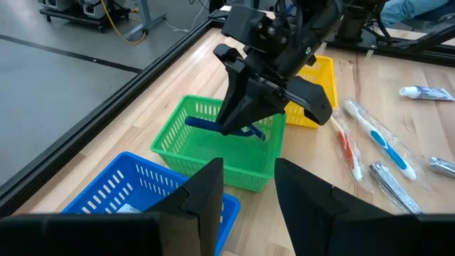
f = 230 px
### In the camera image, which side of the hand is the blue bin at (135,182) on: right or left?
Left

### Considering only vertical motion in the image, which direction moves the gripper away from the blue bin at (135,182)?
Up

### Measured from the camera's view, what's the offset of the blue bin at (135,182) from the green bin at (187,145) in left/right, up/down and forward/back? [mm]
Left by 53 millimeters / down by 42 millimeters / back by 61 millimeters

